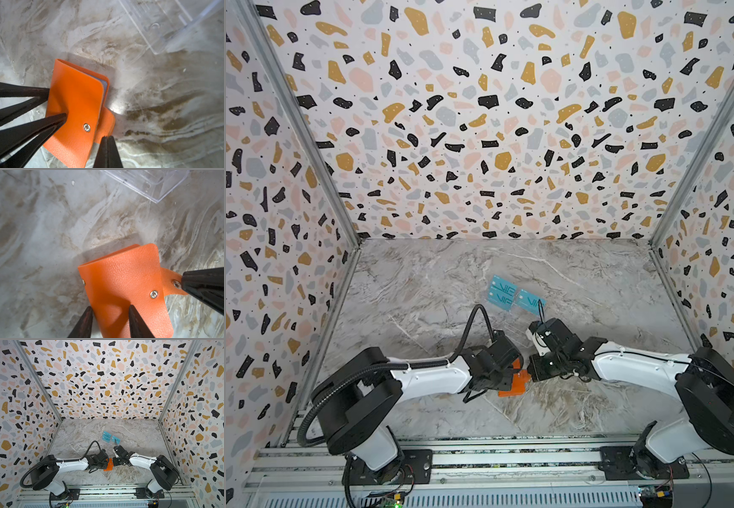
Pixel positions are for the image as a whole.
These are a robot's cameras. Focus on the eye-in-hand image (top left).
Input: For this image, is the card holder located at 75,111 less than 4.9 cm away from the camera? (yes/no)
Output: no
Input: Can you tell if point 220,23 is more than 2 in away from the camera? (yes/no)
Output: yes
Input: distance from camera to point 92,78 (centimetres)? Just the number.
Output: 10.2
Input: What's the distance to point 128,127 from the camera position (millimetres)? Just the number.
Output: 115
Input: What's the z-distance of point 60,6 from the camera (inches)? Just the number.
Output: 5.1
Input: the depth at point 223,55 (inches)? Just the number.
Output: 3.3
